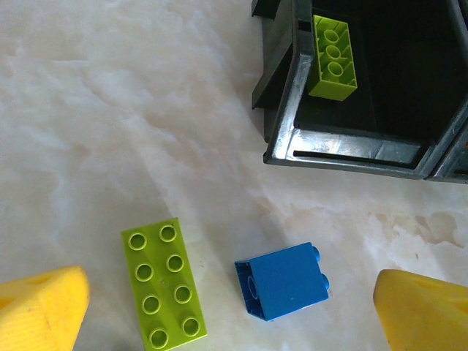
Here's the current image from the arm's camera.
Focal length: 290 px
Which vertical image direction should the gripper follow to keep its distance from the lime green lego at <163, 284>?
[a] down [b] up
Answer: b
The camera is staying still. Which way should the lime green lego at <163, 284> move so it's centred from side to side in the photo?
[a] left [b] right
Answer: b
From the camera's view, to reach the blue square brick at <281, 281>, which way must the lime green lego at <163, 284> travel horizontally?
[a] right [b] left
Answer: a
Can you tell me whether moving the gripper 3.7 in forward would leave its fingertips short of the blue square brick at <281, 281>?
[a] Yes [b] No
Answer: b
